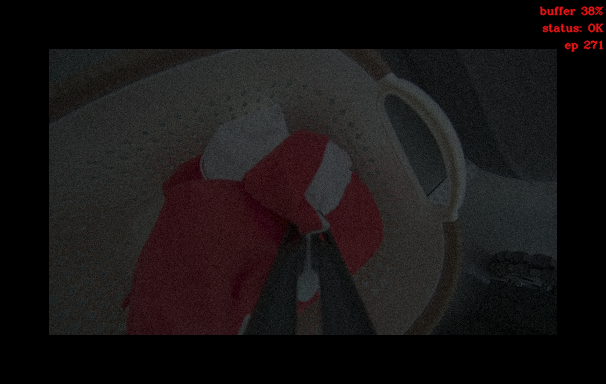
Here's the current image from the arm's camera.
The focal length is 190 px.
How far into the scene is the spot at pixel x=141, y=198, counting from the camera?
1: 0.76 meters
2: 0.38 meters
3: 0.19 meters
3: 0.19 meters

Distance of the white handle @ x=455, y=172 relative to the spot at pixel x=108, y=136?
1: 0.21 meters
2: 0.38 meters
1: 0.21 meters

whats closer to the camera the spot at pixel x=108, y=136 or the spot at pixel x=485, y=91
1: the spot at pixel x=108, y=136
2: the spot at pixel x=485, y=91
1: the spot at pixel x=108, y=136

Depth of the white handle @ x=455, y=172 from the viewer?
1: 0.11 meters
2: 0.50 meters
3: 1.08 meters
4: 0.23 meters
1: 0.11 meters

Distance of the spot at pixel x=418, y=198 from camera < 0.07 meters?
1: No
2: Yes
1: No

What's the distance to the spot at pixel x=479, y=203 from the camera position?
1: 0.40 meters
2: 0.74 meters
1: 0.40 meters

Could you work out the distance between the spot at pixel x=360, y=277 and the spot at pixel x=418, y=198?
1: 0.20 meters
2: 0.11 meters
2: 0.11 meters

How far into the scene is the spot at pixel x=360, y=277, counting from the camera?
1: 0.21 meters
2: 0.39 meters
1: 0.21 meters

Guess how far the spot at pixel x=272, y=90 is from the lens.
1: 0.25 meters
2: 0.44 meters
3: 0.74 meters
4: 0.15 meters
4: 0.15 meters

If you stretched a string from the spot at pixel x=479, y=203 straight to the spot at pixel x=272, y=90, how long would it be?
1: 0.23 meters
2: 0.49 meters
2: 0.49 meters

